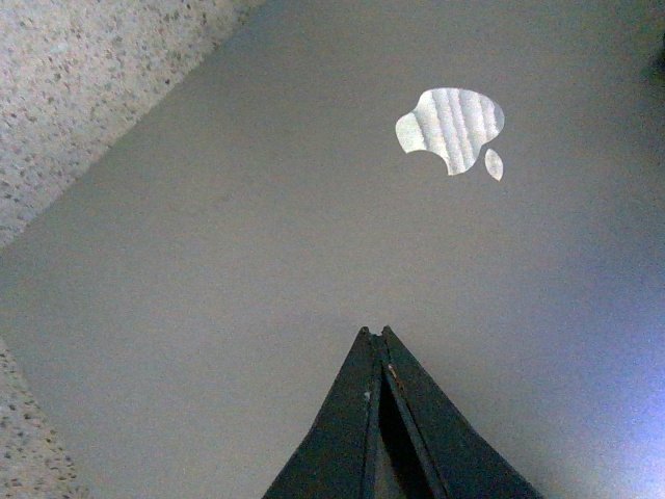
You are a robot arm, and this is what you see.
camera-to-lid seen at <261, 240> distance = 13.1 centimetres
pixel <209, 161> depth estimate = 15.4 centimetres
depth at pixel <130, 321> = 13.6 centimetres
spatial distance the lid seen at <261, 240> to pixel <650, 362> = 10.5 centimetres
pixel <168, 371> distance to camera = 12.8 centimetres
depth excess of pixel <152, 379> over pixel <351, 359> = 4.5 centimetres
